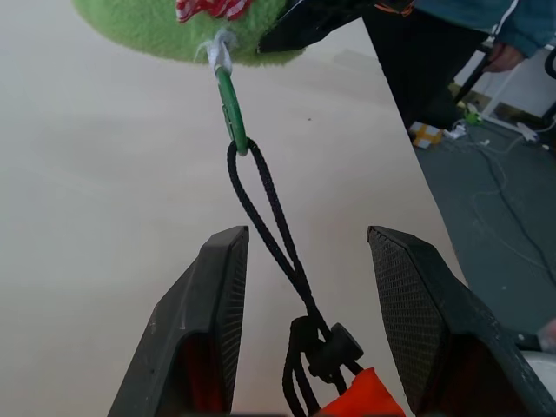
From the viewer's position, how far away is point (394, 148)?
26.0cm

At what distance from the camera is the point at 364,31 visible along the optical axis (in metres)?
0.50

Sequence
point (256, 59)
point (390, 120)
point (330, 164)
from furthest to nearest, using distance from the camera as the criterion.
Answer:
point (390, 120) > point (330, 164) > point (256, 59)

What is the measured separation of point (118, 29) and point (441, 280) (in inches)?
4.49

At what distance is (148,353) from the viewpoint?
0.199 ft

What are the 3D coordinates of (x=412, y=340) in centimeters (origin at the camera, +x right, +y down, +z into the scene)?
(2.9, 2.8, 7.3)

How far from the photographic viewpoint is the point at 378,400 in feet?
0.26

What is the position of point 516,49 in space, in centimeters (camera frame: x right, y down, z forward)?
(57.5, -38.9, 80.8)

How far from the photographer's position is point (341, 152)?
0.760 feet

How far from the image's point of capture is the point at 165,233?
5.64 inches

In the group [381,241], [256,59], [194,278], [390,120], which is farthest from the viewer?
[390,120]

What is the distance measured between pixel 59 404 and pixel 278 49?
12.7 cm

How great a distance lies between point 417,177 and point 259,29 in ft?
0.56

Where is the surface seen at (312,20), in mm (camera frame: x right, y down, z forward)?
(12, -65, 115)

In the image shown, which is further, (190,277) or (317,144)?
(317,144)

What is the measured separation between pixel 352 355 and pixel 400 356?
12 mm

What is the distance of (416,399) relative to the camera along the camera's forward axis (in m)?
0.07

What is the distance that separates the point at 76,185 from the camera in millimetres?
148

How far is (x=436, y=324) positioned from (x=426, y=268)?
0.52 inches

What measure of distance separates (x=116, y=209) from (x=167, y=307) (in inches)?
3.65

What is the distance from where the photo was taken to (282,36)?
114mm

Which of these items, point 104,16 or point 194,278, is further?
point 104,16
